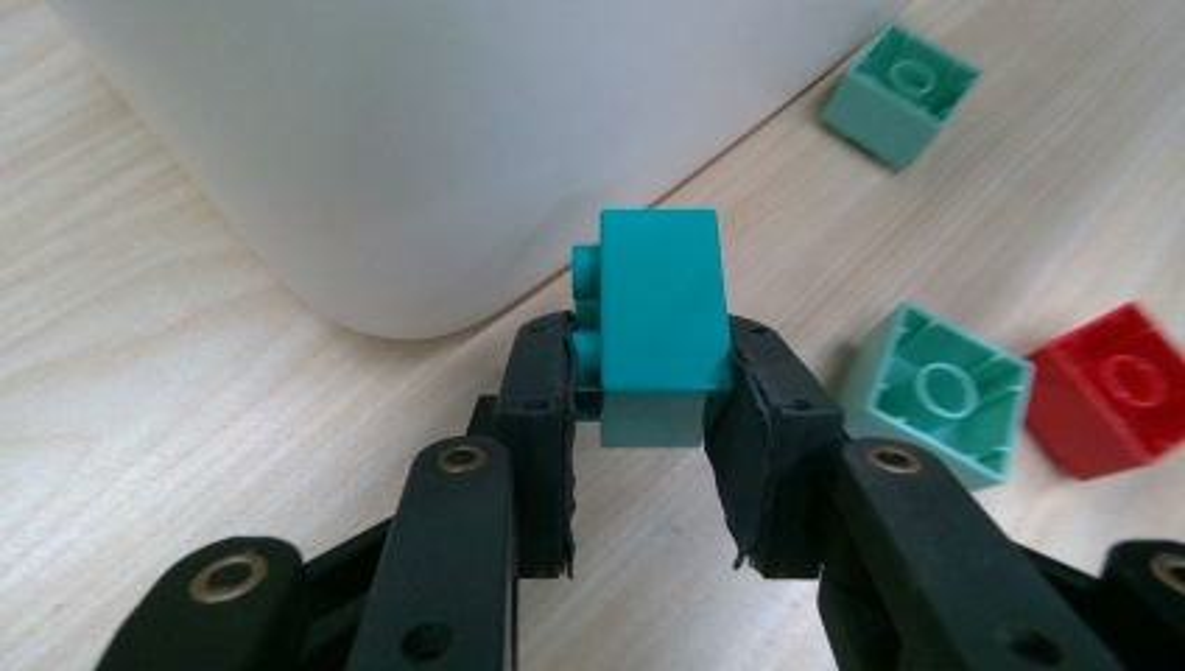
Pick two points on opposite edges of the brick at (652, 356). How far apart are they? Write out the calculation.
Real size ~ 3.5 cm
Edges: (648, 211), (655, 446)
Size in the image = sqrt((655 - 648)**2 + (446 - 211)**2) = 235 px
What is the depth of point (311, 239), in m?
0.103
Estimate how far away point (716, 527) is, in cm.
13.7
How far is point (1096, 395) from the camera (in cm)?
13.6
